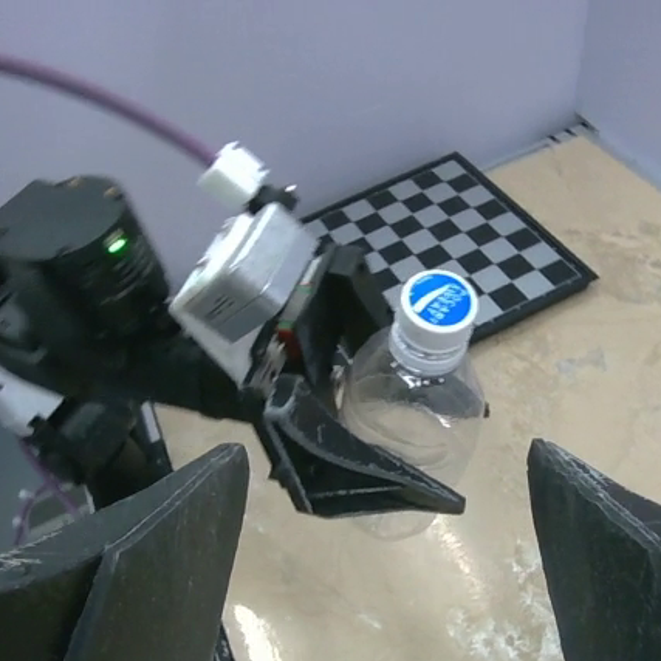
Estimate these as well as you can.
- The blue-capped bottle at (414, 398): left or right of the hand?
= right
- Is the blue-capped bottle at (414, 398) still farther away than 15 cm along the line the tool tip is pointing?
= no
